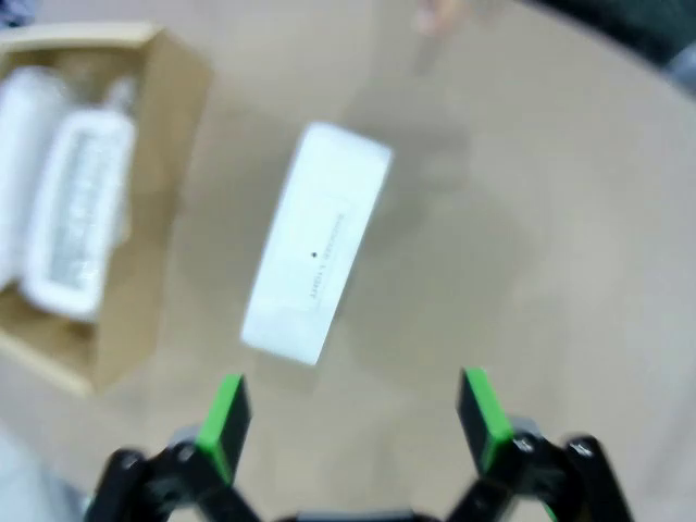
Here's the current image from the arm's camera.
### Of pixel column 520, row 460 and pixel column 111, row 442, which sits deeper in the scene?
Pixel column 111, row 442.

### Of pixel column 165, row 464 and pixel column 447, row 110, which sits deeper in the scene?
Pixel column 447, row 110.

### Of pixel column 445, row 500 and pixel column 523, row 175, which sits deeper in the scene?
Pixel column 445, row 500.

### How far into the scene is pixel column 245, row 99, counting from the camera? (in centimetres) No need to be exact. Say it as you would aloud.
Twenty-seven centimetres.

